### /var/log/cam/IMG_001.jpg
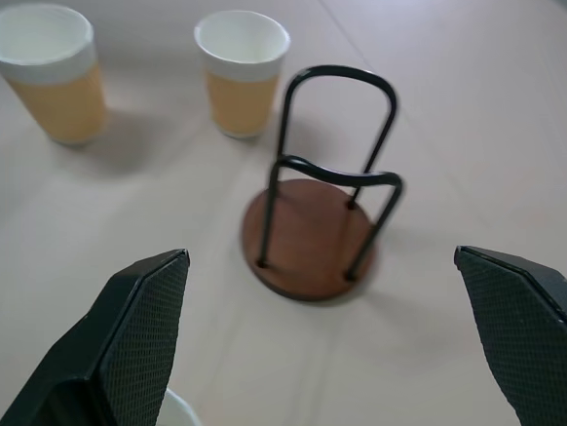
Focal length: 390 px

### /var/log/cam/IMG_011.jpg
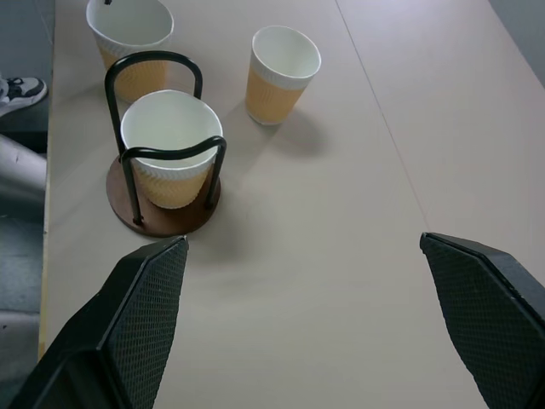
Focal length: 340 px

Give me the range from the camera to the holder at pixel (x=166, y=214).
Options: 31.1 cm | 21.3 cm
31.1 cm
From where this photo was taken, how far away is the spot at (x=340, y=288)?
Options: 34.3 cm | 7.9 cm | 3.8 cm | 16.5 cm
34.3 cm
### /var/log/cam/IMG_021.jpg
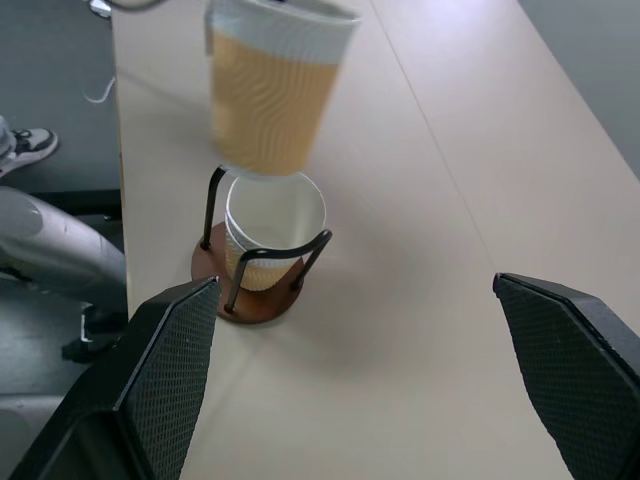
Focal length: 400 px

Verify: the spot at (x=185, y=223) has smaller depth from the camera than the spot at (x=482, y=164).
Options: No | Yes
Yes
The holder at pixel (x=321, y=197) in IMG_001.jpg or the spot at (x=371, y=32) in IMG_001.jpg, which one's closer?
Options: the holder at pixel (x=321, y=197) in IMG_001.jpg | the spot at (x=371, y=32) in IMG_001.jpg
the holder at pixel (x=321, y=197) in IMG_001.jpg
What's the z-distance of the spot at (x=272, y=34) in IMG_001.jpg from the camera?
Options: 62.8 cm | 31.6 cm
31.6 cm
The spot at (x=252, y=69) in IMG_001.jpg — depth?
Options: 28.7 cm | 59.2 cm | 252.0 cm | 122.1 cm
28.7 cm
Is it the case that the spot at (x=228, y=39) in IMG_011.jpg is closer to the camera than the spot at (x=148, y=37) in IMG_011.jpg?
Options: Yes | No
No
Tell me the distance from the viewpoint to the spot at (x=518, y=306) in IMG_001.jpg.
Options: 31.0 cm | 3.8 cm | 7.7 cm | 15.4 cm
7.7 cm
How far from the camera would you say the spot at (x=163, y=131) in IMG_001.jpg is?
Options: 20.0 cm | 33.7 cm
33.7 cm
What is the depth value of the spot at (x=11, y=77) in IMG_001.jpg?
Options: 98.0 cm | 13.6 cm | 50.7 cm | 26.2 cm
26.2 cm
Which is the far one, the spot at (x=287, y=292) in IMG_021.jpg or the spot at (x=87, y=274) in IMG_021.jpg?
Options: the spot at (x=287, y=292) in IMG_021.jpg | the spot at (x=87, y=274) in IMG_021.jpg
the spot at (x=87, y=274) in IMG_021.jpg
